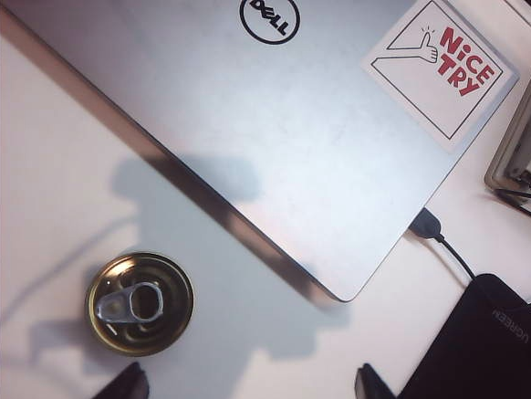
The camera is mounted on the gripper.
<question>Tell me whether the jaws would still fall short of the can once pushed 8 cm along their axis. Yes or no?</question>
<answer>Yes</answer>
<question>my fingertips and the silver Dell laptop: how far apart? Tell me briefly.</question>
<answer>About 20.5 cm straight-line.</answer>
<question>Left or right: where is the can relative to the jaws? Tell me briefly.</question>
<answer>Left, that's it.</answer>
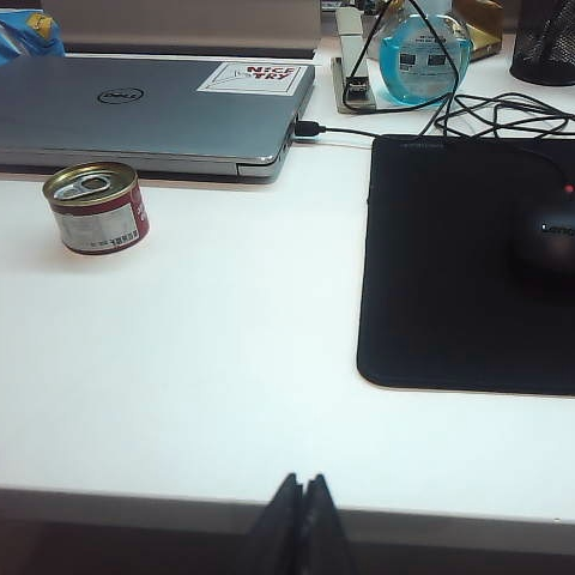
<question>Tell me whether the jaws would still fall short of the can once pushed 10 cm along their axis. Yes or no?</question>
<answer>Yes</answer>
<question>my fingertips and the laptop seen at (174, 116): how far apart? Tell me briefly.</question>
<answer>About 43.4 cm straight-line.</answer>
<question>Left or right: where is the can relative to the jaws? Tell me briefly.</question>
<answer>Left, that's it.</answer>
